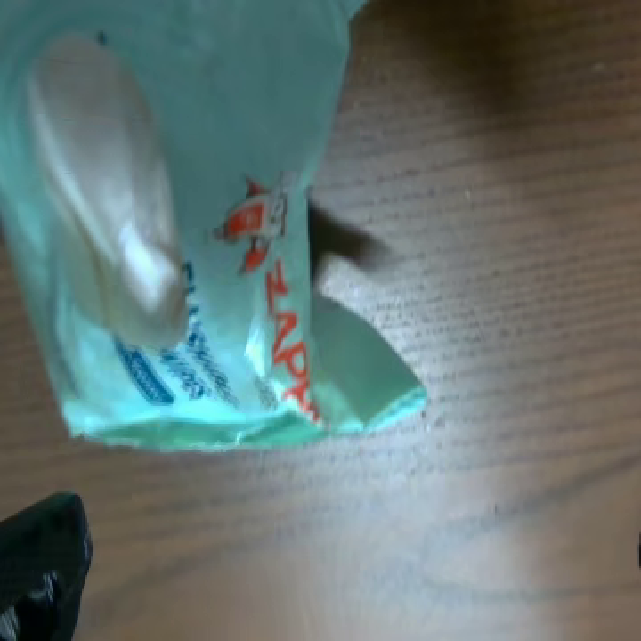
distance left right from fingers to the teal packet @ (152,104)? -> Probably 1.0 inches to the left.
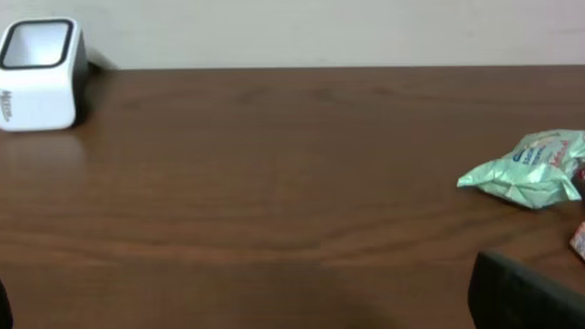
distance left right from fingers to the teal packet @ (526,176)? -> Probably 9.0 inches to the right.
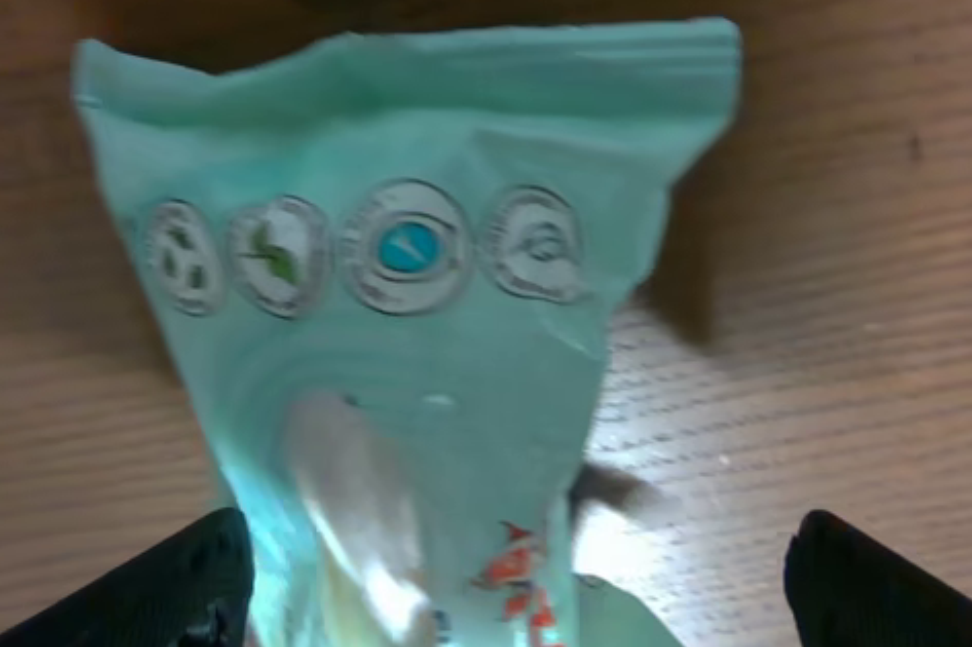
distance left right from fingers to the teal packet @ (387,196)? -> Probably 0.5 inches to the left.
